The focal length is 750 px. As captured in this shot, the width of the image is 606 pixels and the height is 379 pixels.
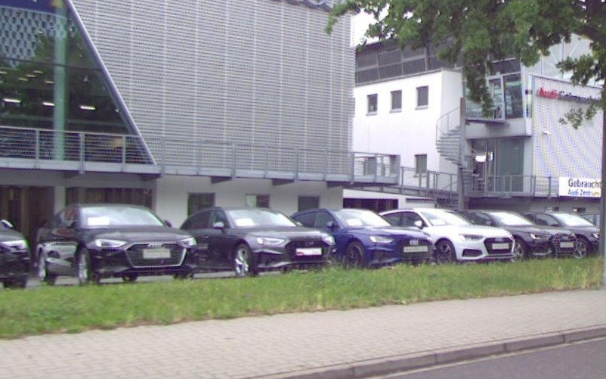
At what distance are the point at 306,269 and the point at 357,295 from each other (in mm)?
1980

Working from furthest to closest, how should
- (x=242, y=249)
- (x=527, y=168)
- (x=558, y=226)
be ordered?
1. (x=527, y=168)
2. (x=558, y=226)
3. (x=242, y=249)

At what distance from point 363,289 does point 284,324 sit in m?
2.35

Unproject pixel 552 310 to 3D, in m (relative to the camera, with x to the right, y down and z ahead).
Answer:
(3.32, 1.55, 9.60)

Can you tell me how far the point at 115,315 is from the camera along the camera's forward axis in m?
8.40

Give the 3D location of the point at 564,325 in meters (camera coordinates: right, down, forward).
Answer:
(3.11, 1.56, 8.59)

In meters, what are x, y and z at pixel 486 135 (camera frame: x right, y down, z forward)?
(10.57, -3.03, 42.32)

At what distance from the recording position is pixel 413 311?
9.39 m

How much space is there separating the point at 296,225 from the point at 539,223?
7.29m

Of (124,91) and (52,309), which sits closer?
(52,309)

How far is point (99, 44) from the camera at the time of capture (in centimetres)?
2793

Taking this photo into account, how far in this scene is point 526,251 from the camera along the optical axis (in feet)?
57.9

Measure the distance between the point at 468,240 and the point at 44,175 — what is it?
1674 cm

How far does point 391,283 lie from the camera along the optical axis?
10820mm

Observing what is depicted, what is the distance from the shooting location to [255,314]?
29.4 ft

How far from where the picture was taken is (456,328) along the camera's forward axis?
8396 mm

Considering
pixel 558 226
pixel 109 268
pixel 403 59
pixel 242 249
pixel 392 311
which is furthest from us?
pixel 403 59

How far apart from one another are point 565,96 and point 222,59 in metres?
21.0

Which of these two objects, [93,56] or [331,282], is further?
[93,56]

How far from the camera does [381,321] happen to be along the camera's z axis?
8.63 meters

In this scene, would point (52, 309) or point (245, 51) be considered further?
point (245, 51)

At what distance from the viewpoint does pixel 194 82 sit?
29.8 meters

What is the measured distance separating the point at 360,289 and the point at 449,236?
642 cm
